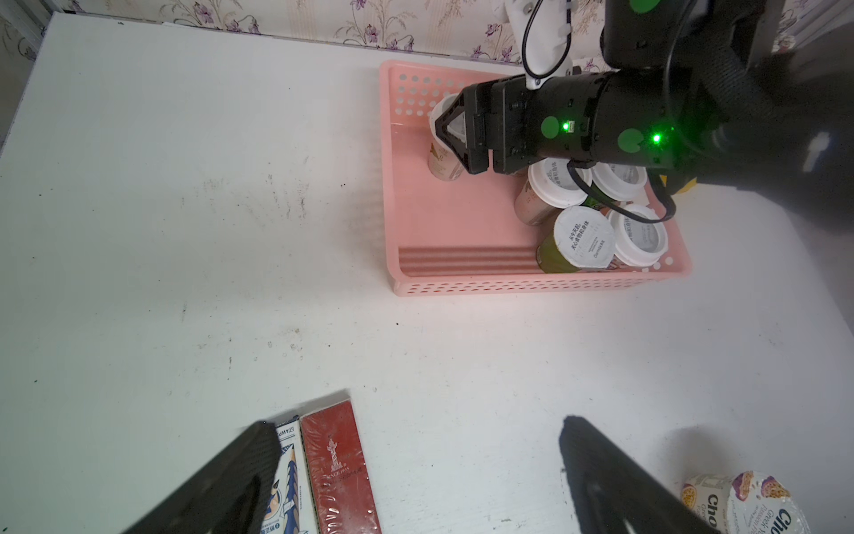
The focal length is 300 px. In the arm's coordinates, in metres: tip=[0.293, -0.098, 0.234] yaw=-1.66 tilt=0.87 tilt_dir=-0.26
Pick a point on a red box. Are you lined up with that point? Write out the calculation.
Red box: pixel (330, 434)
Spot straight below the gripper: (377, 406)
Gap right in the picture ≈ -0.041 m
Gap up in the picture ≈ -0.021 m
Picture right, in the arm's axes = (cos(yaw), sin(yaw)) = (cos(-1.66), sin(-1.66)) = (-0.089, -0.996)
Picture up, in the arm's axes = (-sin(yaw), cos(yaw)) = (0.996, -0.089)
Move = gap right × picture right + gap up × picture up = -0.041 × (-0.089, -0.996) + (-0.021) × (0.996, -0.089) = (-0.017, 0.043) m
Goal = tip + move = (0.293, -0.098) + (-0.017, 0.043) = (0.276, -0.055) m
Length of the move = √((-0.017)² + 0.043²) = 0.046 m
Lined up (within 0.02 m)? 0.046 ≥ 0.02, so no
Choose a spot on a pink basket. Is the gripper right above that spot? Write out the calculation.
Pink basket: pixel (461, 245)
Spot straight below the gripper: (377, 406)
Gap right in the picture ≈ 0.094 m
Gap up in the picture ≈ 0.172 m
Picture right, in the arm's axes = (cos(yaw), sin(yaw)) = (cos(-1.66), sin(-1.66)) = (-0.089, -0.996)
Picture up, in the arm's axes = (-sin(yaw), cos(yaw)) = (0.996, -0.089)
Move = gap right × picture right + gap up × picture up = 0.094 × (-0.089, -0.996) + 0.172 × (0.996, -0.089) = (0.163, -0.109) m
Goal = tip + move = (0.293, -0.098) + (0.163, -0.109) = (0.456, -0.207) m
Length of the move = √(0.163² + (-0.109)²) = 0.196 m
Lined up (within 0.02 m)? 0.196 ≥ 0.02, so no
